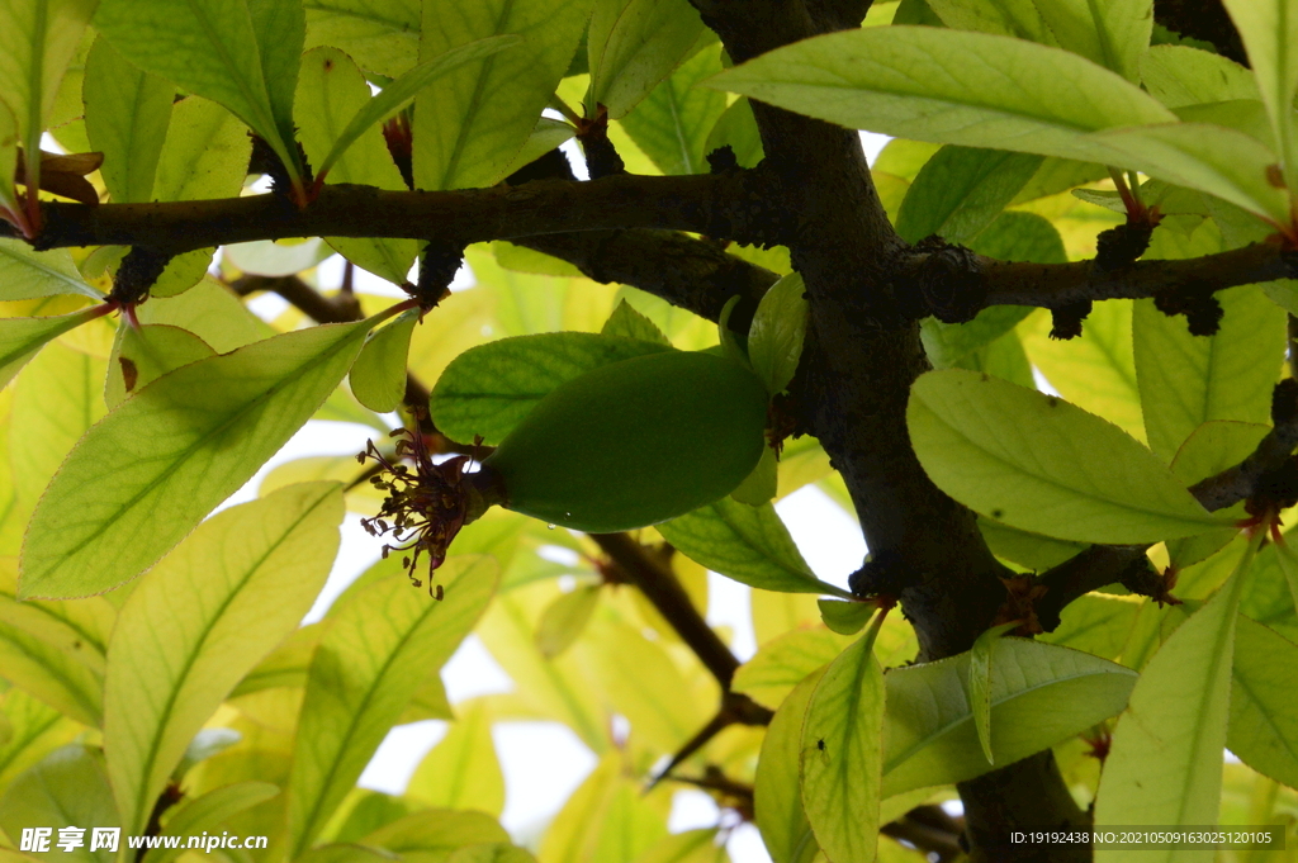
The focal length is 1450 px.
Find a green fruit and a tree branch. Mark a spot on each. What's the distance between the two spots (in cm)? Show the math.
Green fruit: at (634, 441), depth: about 19.9 cm
Tree branch: at (429, 216), depth: about 19.2 cm
Difference across the image: about 4.0 cm
Depth difference = 19.9 - 19.2 = 0.7 cm
Total distance = sqrt(difference across the image^2 + depth difference^2) = sqrt(4.0^2 + 0.7^2) = 4.1 cm
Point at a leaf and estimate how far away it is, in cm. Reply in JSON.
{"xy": [947, 90], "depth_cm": 16.7}
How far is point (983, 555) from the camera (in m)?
0.225
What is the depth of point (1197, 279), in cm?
17.9
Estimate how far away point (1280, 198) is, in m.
0.165
